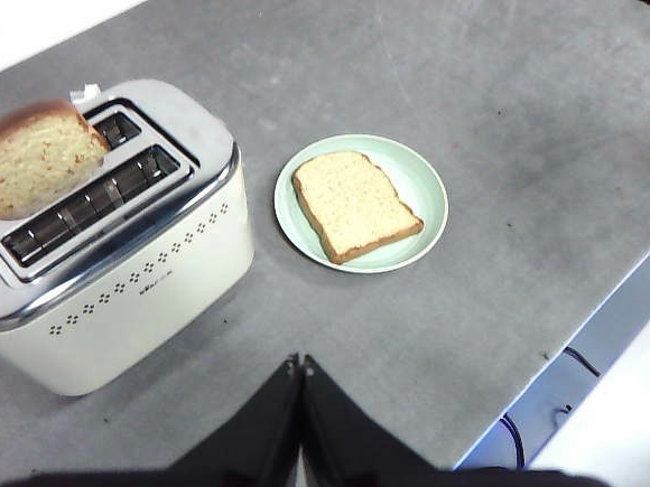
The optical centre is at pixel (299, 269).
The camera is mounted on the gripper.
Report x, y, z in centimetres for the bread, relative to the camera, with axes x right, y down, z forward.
(6.6, -7.9, 59.5)
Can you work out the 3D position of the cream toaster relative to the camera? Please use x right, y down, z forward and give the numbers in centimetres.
(-13.6, 0.9, 39.4)
